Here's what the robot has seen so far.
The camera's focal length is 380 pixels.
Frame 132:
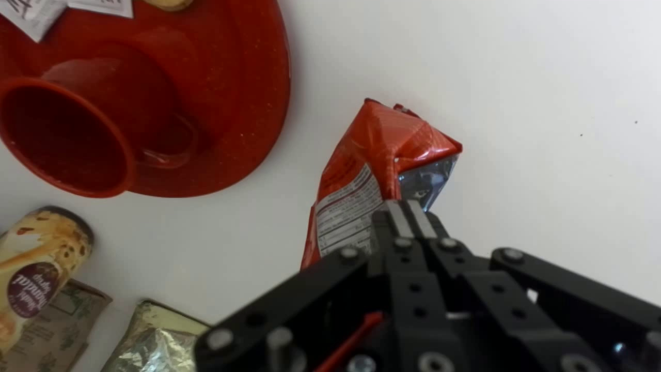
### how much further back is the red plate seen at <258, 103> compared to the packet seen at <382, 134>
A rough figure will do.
4 inches.

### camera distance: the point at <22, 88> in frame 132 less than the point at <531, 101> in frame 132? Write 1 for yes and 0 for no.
1

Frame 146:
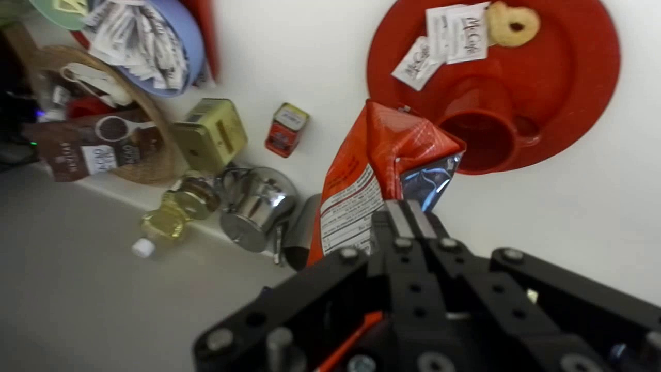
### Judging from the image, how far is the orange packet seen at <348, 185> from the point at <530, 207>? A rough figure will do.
18 inches.

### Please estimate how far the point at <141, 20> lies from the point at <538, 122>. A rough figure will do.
19 inches.

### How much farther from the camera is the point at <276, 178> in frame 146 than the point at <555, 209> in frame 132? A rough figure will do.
14 inches.

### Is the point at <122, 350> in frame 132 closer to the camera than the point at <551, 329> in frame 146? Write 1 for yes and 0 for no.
0

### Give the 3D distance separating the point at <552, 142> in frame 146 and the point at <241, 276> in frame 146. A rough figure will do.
21 inches.

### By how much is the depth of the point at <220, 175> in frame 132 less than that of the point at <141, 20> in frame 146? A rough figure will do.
5 inches.

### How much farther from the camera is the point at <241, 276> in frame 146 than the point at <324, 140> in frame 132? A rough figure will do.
14 inches.

